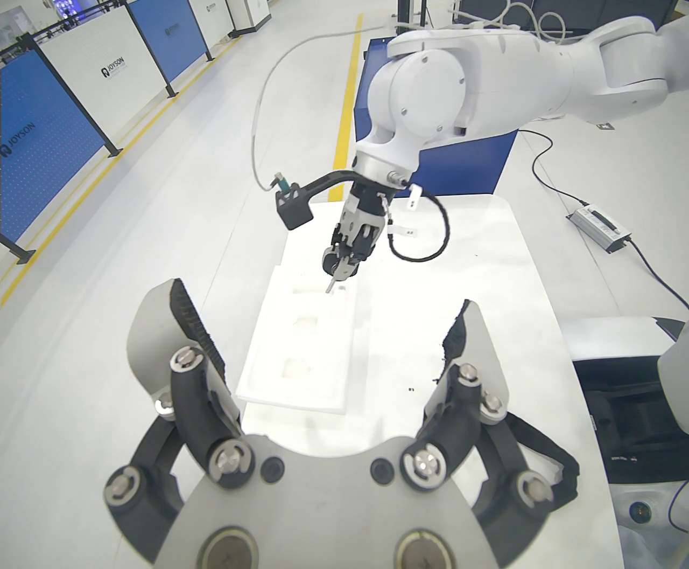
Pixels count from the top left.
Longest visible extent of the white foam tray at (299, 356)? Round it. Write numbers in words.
eleven inches

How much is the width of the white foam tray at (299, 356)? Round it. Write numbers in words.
eight inches

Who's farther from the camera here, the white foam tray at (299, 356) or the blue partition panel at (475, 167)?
the blue partition panel

